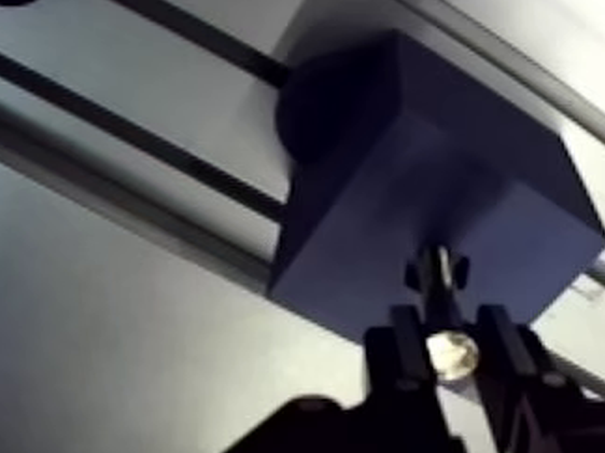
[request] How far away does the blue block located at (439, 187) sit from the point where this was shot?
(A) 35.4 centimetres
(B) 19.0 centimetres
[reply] (B) 19.0 centimetres
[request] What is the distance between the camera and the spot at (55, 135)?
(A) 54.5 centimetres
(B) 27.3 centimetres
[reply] (B) 27.3 centimetres
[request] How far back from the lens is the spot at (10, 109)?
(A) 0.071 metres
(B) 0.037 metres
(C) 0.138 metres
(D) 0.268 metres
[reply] (D) 0.268 metres
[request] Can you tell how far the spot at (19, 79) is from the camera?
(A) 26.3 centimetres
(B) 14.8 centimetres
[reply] (A) 26.3 centimetres
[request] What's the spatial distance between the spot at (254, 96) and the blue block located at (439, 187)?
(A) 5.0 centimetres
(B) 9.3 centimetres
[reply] (B) 9.3 centimetres
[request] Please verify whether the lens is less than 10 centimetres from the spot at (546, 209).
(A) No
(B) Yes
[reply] (A) No
